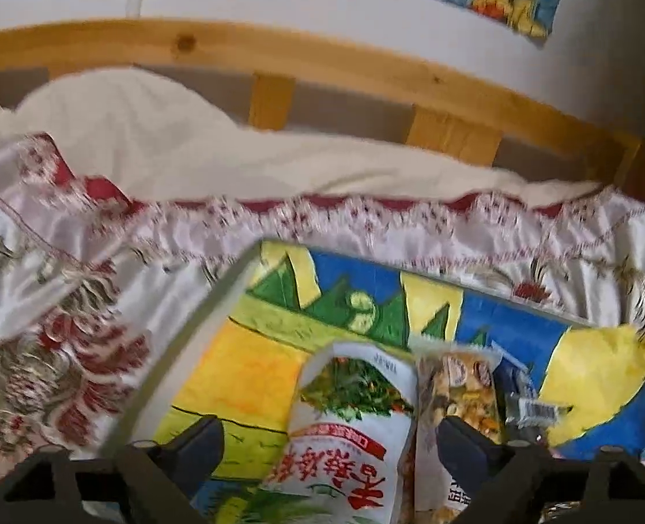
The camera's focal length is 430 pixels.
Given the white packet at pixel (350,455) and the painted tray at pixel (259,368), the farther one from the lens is the painted tray.
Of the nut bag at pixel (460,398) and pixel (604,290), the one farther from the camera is pixel (604,290).
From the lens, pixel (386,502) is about 181 mm away.
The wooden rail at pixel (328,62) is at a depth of 449 mm.
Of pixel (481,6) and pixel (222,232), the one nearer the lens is pixel (222,232).
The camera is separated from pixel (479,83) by 462 mm.
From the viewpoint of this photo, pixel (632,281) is 344 mm away.
